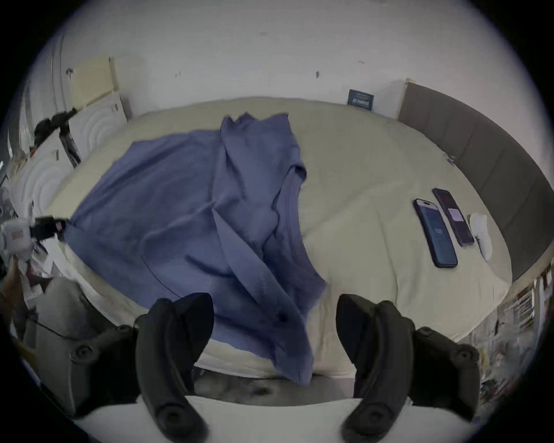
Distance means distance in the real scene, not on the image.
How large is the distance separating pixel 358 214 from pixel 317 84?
3.383ft

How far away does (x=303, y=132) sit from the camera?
0.407 metres

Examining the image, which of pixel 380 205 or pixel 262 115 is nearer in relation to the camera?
pixel 380 205

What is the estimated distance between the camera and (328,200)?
242 millimetres

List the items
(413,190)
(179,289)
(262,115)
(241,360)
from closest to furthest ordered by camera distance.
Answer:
(241,360) → (179,289) → (413,190) → (262,115)

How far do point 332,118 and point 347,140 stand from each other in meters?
0.224

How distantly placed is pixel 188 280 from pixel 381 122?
918 mm

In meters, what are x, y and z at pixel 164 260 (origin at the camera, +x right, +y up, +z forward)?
(-0.161, -0.055, 0.196)

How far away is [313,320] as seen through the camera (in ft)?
0.476

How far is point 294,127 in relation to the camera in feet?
1.400

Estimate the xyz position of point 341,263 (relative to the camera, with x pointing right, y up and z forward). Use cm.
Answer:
(7.6, -4.9, 17.9)

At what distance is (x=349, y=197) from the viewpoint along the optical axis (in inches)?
9.73

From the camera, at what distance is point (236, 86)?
82.3cm

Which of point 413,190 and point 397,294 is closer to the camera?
point 397,294

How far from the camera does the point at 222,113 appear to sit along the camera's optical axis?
0.556m

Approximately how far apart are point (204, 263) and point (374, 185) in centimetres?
31.3

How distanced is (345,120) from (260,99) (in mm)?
527

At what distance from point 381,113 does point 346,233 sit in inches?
46.46

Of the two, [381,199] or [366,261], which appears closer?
[366,261]

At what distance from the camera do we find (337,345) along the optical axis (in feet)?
0.424

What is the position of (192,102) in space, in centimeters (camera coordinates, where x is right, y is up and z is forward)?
(-62.0, 88.0, 89.2)

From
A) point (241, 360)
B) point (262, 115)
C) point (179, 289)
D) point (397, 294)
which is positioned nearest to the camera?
point (241, 360)

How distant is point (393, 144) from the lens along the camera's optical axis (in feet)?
1.365
